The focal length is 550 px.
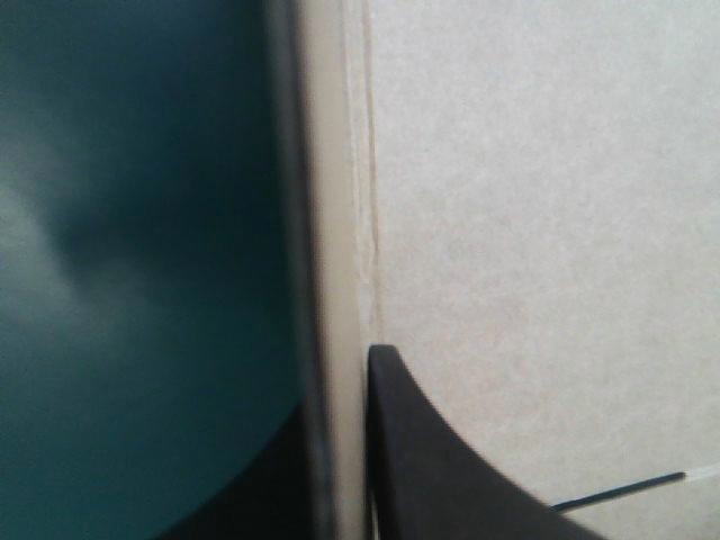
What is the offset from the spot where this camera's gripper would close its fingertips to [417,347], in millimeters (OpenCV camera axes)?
(18, 1, 51)

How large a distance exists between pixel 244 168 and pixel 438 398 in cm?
9.6

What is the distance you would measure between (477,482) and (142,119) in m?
0.10

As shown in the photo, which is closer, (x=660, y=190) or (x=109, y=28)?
(x=109, y=28)

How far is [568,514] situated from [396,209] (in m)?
0.15

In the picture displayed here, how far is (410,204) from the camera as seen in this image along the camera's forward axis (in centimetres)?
15.4

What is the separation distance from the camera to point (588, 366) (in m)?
0.19

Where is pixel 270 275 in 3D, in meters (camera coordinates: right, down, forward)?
(-0.023, 0.009, 0.152)

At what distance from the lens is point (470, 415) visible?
0.607 ft

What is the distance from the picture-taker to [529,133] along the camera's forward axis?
15.3 cm

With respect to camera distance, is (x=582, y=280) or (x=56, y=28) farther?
(x=582, y=280)

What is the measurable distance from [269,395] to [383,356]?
0.218 feet

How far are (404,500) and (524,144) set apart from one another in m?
0.11

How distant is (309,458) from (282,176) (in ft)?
0.27

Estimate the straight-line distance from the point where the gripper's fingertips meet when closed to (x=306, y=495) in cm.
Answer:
5.4

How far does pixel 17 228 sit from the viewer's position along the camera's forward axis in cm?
13.2

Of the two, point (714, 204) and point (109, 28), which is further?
point (714, 204)

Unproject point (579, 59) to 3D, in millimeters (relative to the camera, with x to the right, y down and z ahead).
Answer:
(59, -49, 148)

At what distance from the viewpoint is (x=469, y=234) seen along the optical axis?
0.16 meters

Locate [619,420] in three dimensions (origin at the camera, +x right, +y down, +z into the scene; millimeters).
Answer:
(94, 63, 199)

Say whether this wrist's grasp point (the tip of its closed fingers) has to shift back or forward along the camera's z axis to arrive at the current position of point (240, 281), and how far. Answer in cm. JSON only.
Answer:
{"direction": "forward", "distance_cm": 3.0}

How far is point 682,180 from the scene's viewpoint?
0.554ft

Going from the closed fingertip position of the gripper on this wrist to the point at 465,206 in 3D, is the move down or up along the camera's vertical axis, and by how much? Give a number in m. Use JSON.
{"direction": "up", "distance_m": 0.042}

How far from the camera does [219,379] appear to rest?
15.9cm

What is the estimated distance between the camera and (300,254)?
15.1 centimetres
